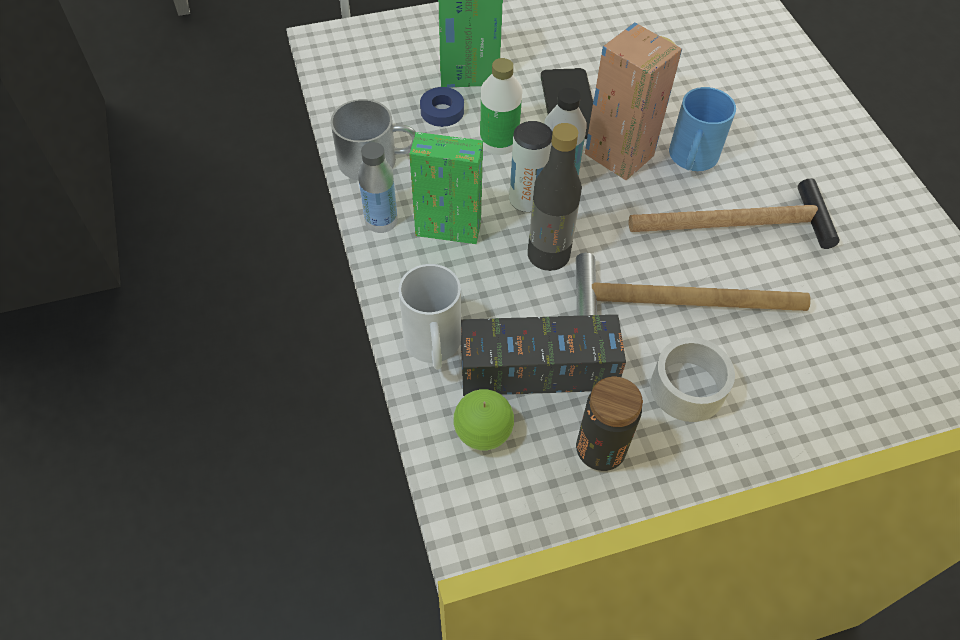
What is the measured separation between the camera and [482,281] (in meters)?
1.155

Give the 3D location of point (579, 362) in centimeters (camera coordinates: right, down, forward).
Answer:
(11.8, 5.0, 100.4)

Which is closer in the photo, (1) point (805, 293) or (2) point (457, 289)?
(2) point (457, 289)

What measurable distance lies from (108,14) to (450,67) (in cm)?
199.6

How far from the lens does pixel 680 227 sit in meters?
1.196

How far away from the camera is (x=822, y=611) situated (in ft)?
4.672

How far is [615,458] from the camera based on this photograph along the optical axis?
0.973 meters

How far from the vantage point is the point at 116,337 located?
6.968 feet

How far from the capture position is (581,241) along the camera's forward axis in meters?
1.196

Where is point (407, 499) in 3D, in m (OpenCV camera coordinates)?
(-0.163, 0.403, 1.902)

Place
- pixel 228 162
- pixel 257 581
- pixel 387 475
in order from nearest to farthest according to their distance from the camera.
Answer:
pixel 257 581, pixel 387 475, pixel 228 162

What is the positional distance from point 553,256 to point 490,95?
0.836 ft

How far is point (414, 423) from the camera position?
1.036m

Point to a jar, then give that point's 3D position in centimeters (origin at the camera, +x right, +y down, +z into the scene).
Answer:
[609,423], at (13.8, 11.0, 90.4)

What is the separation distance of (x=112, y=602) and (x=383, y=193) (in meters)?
1.176

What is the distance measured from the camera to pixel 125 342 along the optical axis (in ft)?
6.943

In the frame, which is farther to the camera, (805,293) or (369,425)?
(369,425)

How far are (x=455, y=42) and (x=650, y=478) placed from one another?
717mm
